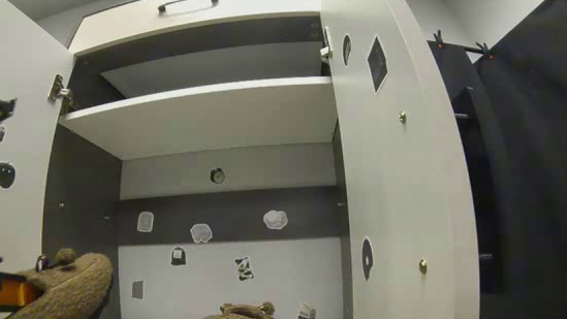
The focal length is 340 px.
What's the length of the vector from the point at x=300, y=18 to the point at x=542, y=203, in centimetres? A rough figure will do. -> 90
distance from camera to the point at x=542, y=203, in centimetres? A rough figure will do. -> 80
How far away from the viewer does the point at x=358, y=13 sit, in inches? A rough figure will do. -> 11
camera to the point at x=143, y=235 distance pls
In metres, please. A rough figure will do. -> 0.71
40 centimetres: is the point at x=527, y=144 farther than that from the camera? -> yes
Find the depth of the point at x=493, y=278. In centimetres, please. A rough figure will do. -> 80
